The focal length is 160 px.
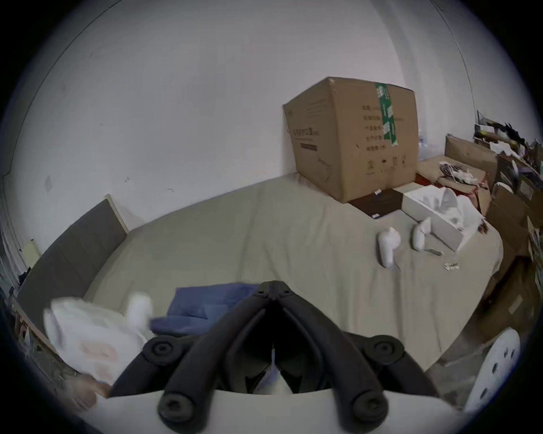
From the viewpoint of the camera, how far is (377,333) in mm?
197

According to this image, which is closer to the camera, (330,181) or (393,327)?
(393,327)

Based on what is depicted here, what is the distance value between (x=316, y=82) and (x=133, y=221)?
5.838ft

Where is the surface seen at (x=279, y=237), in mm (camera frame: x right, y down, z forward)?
(26, 66, 514)

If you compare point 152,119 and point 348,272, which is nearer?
point 348,272

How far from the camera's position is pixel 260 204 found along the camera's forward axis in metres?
0.78

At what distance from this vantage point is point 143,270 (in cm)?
51.2

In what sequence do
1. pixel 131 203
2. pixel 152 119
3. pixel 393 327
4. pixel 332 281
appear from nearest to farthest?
1. pixel 393 327
2. pixel 332 281
3. pixel 152 119
4. pixel 131 203

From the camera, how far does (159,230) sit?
2.750ft

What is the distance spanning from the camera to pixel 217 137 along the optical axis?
0.93 m

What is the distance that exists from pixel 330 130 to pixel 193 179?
91.1cm

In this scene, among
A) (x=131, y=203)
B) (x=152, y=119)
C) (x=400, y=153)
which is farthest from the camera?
(x=131, y=203)

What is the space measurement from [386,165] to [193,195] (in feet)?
3.85

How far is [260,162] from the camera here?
1061 mm

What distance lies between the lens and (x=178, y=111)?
2.567ft

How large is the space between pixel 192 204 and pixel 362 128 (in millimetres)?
1113

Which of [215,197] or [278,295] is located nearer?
[278,295]

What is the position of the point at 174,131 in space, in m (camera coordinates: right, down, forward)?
(-0.644, -0.569, 0.838)

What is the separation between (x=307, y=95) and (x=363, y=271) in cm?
71.0

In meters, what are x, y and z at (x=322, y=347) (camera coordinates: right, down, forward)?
(0.020, 0.050, 0.046)

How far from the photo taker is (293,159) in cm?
109.4

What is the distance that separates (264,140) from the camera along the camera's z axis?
3.267 feet

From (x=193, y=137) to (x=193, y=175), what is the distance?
259 millimetres
